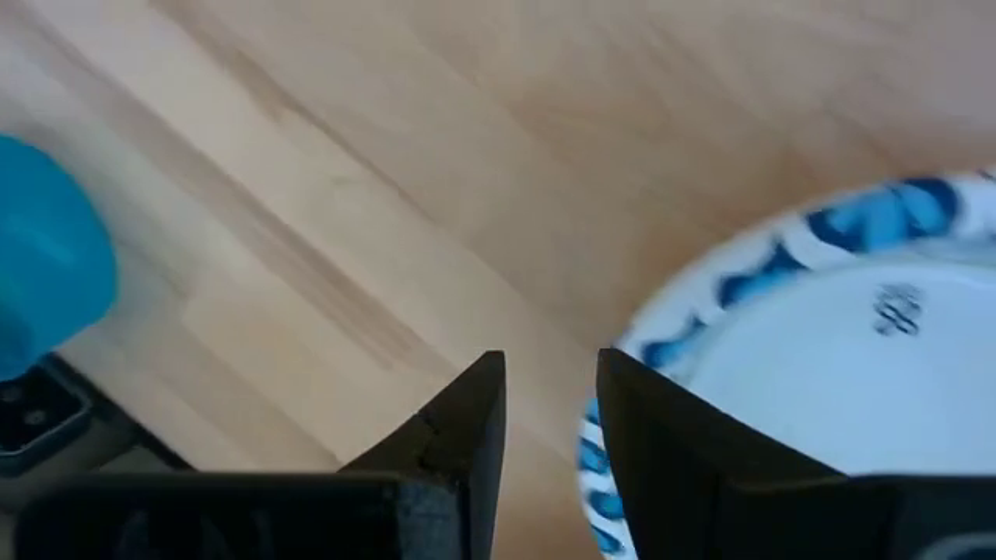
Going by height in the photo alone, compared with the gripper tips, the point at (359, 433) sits lower.
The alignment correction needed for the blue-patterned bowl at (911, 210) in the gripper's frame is 7.5 centimeters right and 3.3 centimeters up.
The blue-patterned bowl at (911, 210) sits 8.3 centimeters from the gripper's fingertips.
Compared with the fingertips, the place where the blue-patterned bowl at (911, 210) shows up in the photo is higher.
